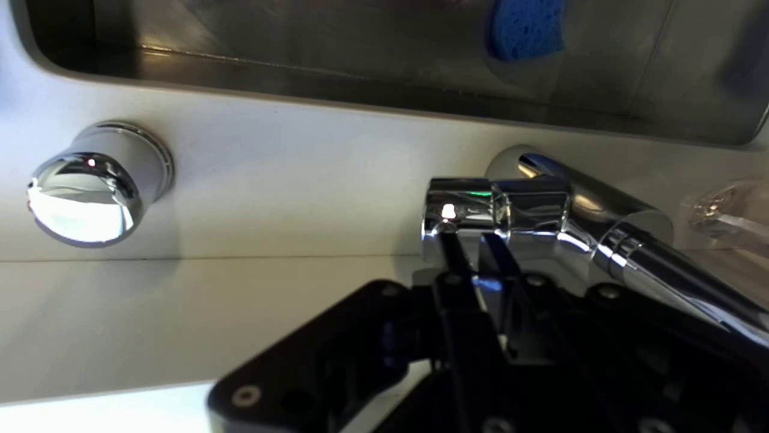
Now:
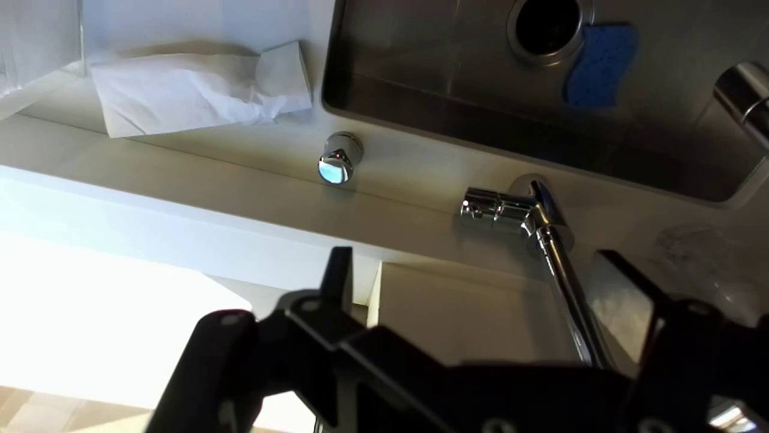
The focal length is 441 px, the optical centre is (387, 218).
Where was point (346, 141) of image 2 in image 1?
[121, 139]
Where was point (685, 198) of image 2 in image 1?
[715, 144]
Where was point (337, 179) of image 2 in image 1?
[108, 233]
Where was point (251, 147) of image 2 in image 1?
out of view
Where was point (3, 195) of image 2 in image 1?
out of view
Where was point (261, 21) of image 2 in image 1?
out of view
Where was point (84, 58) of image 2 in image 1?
out of view
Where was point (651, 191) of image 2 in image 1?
[677, 141]
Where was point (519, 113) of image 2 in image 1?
[435, 84]
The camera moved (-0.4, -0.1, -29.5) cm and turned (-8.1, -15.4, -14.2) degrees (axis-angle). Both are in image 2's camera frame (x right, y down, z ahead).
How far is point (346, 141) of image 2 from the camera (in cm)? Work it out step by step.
Same point in image 1: (121, 139)
Lens distortion: small
Corrected for the turn = (121, 139) rotated by (8.1, 15.4, 14.2) degrees = (286, 39)
Parallax in y = 39 - 141 = -102 px
Pixels from centre = 39 - 218 = -179 px
Depth = (focal length * move down - pixels from centre * move ahead) / parallax = (441 * (-0.1) - (-179) * (-29.5)) / (-102) = (-44.1 - 5280.5) / (-102) = -5324.6 / (-102) = 52.2 cm
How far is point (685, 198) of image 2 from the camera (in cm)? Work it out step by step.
Same point in image 1: (715, 144)
Lens distortion: small
Corrected for the turn = (715, 144) rotated by (8.1, 15.4, 14.2) degrees = (987, 175)
Parallax in x = 987 - 685 = 302 px
Pixels from centre = 987 - 387 = 600 px
Depth = (focal length * move right - pixels from centre * move ahead) / parallax = (441 * (-0.4) - 600 * (-29.5)) / 302 = (-176.4 - (-17700)) / 302 = 17523.6 / 302 = 58.0 cm
